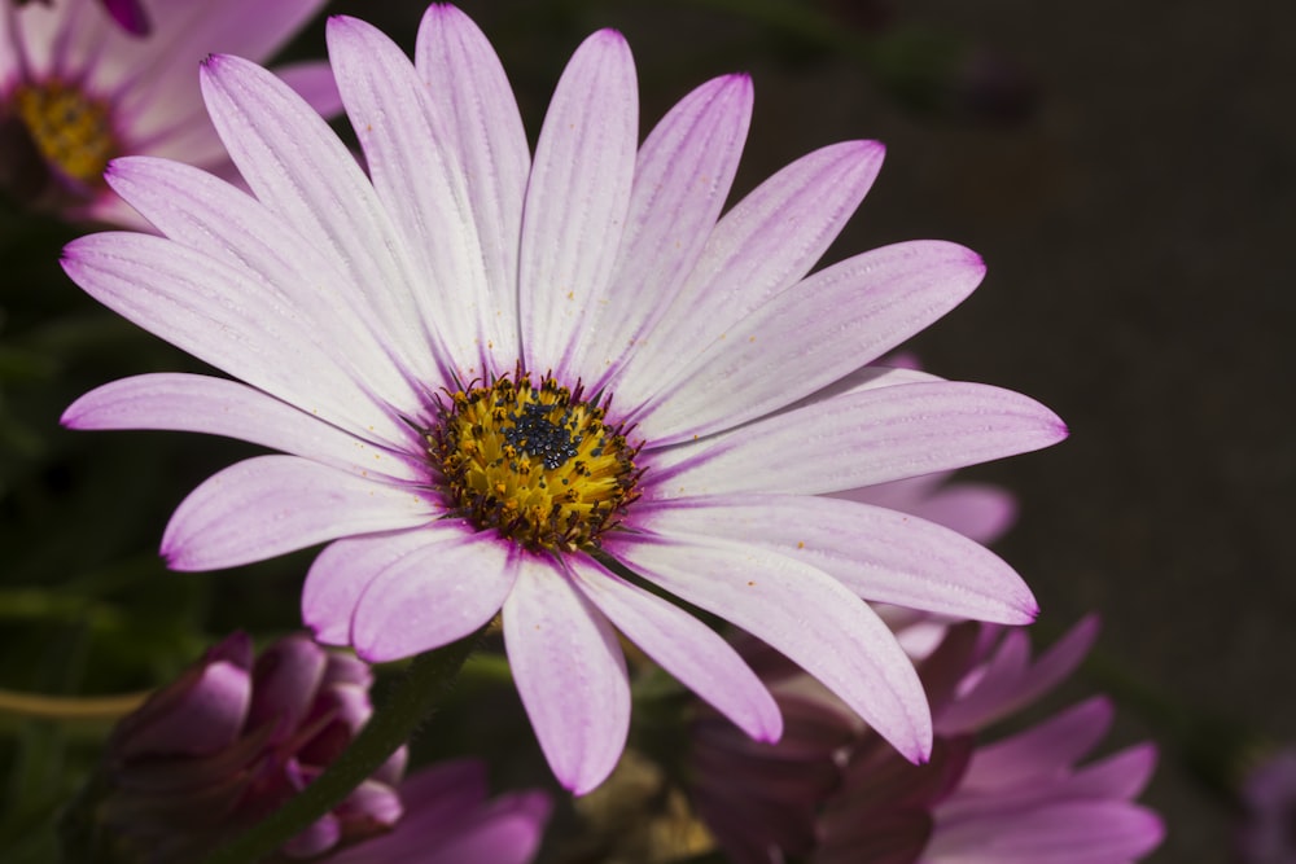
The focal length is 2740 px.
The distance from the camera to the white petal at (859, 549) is 15.9 cm.
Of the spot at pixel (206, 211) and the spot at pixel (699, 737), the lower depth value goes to the spot at pixel (206, 211).
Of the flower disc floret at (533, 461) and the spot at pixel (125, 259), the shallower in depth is the spot at pixel (125, 259).
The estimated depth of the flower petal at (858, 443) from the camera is 16.5 cm.
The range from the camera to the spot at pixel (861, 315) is 16.8 cm.
